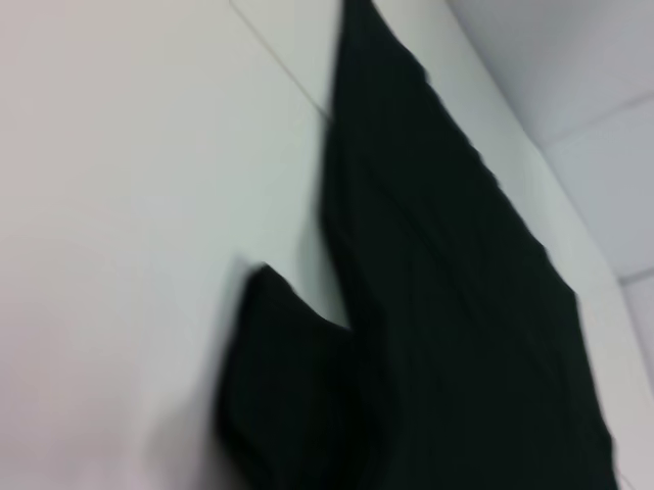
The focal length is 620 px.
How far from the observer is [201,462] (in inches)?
8.48

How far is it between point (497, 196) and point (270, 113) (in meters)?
0.399

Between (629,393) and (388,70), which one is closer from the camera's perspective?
(388,70)

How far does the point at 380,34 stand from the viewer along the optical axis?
0.566 meters

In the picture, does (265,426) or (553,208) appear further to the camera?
(553,208)

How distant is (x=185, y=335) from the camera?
0.232 metres

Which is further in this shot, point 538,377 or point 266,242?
point 538,377

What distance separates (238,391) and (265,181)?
0.117 metres

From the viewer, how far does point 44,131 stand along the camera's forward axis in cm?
21.5

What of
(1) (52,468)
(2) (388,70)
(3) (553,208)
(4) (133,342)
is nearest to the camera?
(1) (52,468)

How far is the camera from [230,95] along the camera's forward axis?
1.058ft

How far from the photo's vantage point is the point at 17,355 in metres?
0.177

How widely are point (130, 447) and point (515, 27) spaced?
86.6 centimetres

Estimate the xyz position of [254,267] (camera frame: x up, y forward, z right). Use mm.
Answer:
(-9, 282, -29)

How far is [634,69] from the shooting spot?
0.920m

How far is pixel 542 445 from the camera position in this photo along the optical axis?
488 millimetres

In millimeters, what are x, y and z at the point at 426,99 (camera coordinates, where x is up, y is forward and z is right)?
(145, 604, 103)

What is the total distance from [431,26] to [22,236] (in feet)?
2.181

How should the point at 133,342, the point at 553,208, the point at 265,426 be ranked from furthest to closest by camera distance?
the point at 553,208
the point at 265,426
the point at 133,342

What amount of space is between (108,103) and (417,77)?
1.355ft

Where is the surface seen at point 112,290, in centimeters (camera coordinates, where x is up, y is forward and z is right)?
(-1.4, 21.2, -7.0)

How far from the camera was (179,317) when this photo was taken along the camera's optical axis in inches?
9.14

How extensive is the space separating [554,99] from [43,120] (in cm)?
89.4
